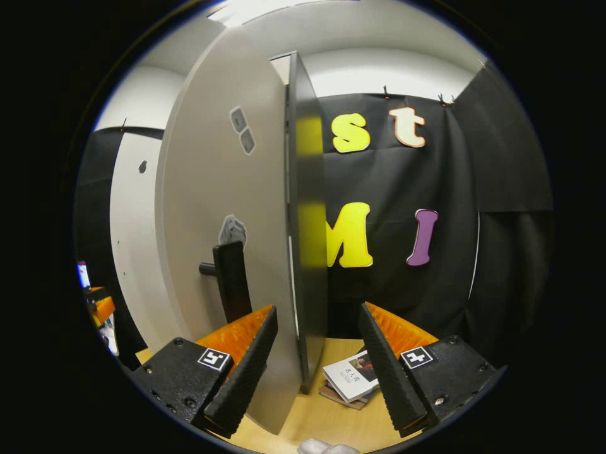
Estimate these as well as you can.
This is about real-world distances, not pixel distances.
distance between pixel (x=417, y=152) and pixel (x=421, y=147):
5.2 centimetres
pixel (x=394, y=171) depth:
77.2 centimetres
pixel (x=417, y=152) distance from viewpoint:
72.9 centimetres
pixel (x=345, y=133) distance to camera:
82.9 centimetres
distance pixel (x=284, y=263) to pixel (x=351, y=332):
83.4 centimetres
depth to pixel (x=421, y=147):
71.9 centimetres
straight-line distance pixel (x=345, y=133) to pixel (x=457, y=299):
115.4 centimetres
